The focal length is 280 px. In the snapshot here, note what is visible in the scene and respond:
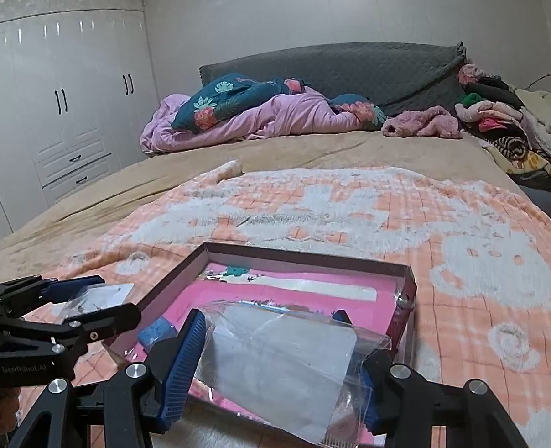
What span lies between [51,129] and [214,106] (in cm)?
146.2

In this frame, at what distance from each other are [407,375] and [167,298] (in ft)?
1.114

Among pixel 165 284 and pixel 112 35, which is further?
pixel 112 35

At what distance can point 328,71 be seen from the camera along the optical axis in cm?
183.6

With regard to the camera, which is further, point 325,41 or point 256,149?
point 325,41

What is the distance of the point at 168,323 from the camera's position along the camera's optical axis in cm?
28.7

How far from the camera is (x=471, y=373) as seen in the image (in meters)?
0.193

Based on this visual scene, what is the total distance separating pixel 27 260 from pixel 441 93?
232.9 centimetres

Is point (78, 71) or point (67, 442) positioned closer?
point (67, 442)

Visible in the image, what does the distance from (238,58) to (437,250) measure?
2.426 m

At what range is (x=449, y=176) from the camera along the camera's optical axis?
69.2cm

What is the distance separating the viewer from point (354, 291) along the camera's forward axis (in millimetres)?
336

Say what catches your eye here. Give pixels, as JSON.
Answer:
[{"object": "white wardrobe", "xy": [42, 106]}, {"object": "white card", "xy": [284, 371]}]

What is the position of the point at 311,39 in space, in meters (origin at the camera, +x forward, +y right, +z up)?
(1.902, 0.296, 1.506)

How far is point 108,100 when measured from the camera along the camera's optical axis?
210.9 centimetres

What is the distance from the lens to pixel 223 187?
0.791 meters

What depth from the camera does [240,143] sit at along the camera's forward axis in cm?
149.7

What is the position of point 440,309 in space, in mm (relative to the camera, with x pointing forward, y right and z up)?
(282, 199, -98)
